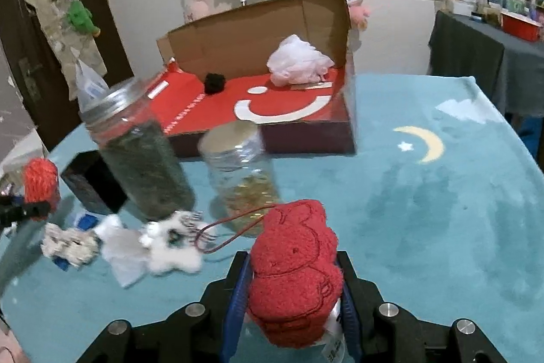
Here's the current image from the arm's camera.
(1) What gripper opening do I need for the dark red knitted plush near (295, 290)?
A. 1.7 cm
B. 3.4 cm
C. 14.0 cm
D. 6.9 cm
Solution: B
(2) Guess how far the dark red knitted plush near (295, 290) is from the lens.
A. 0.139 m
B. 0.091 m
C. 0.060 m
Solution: B
